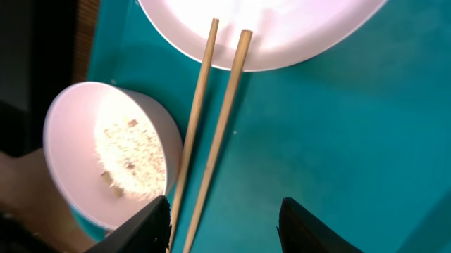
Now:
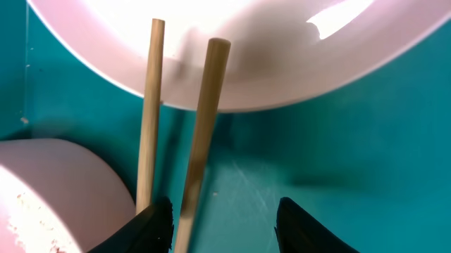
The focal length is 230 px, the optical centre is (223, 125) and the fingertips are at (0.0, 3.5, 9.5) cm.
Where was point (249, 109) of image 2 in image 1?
[259, 69]
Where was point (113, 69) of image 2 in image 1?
[184, 46]
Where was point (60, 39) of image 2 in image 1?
[157, 26]
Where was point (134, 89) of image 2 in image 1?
[196, 57]
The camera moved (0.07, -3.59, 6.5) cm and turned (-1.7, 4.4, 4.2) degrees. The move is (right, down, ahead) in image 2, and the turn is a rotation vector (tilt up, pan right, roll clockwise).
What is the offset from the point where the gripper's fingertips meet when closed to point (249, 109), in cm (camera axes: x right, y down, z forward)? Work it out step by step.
In image 1: (259, 69)
Lens distortion: small
Corrected for the turn = (259, 69) rotated by (1.7, -4.4, -4.2) degrees = (237, 60)
Shift in y = 60 - 109 = -49 px
Pixels from centre = 60 - 125 = -65 px
Depth = (focal length · move down - pixels from centre · move ahead) / shift = (230 · (-3.59) - (-65) · 6.5) / (-49) = (-825.7 - (-422.5)) / (-49) = -403.2 / (-49) = 8.2 cm
Right of the camera = (x - centre x) · depth / focal length = (249 - 223) · 8.2 / 230 = 0.9 cm
Down from the camera = (y - centre y) · depth / focal length = (109 - 125) · 8.2 / 230 = -0.6 cm
From the fingertips = (right, down, depth) - fingertips = (0.9, -0.6, 8.2) - (0.0, 3.5, 9.5) = (0.9, -4.1, -1.3) cm
Would closing now pinch that exact spot? no
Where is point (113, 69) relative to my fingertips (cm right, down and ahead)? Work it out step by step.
In image 1: (184, 46)
Lens distortion: small
Corrected for the turn = (184, 46) rotated by (1.7, -4.4, -4.2) degrees = (159, 41)
Shift in x = 159 - 113 = 46 px
Pixels from centre = 159 - 223 = -64 px
Depth = (focal length · move right - pixels from centre · move ahead) / shift = (230 · 0.07 - (-64) · 6.5) / 46 = (16.1 - (-416)) / 46 = 432.1 / 46 = 9.4 cm
Right of the camera = (x - centre x) · depth / focal length = (113 - 223) · 9.4 / 230 = -4.5 cm
Down from the camera = (y - centre y) · depth / focal length = (69 - 125) · 9.4 / 230 = -2.3 cm
From the fingertips = (right, down, depth) - fingertips = (-4.5, -2.3, 9.4) - (0.0, 3.5, 9.5) = (-4.5, -5.8, -0.1) cm
Would closing now pinch that exact spot? no
